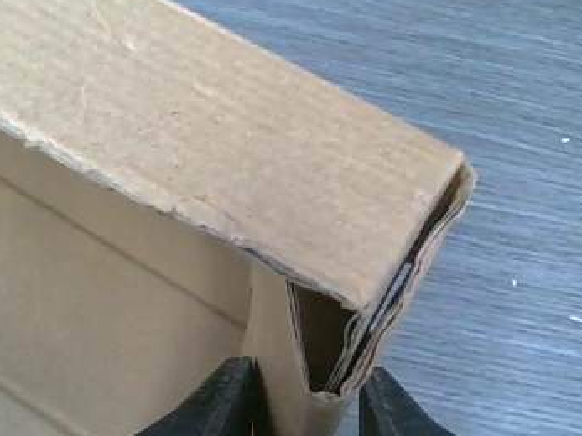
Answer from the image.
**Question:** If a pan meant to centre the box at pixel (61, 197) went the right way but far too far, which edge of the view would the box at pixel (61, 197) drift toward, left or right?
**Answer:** right

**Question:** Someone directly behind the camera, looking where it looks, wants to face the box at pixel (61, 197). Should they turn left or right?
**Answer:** left

